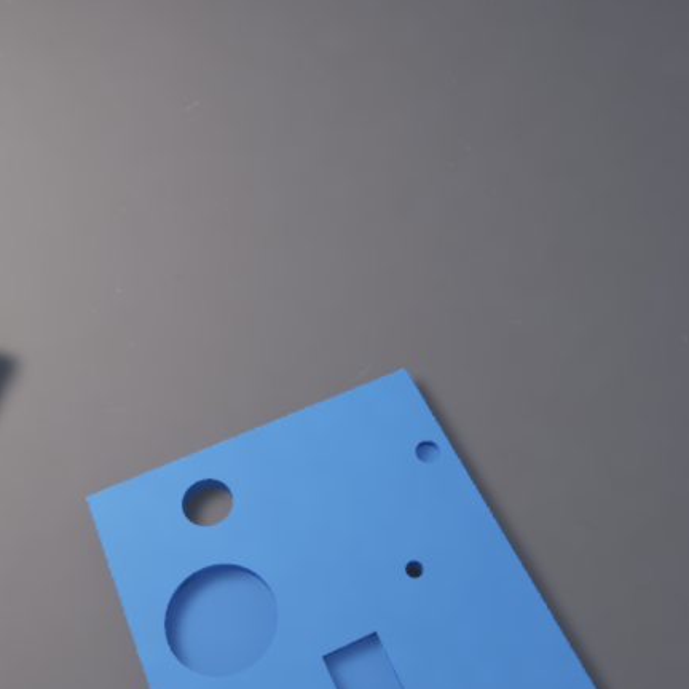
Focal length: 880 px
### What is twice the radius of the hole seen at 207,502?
around 2 cm

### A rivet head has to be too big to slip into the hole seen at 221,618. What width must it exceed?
around 5 cm

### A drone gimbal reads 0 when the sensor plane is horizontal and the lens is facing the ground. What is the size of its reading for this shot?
around 34 deg

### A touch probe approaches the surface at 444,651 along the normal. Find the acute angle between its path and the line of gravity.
around 0 deg

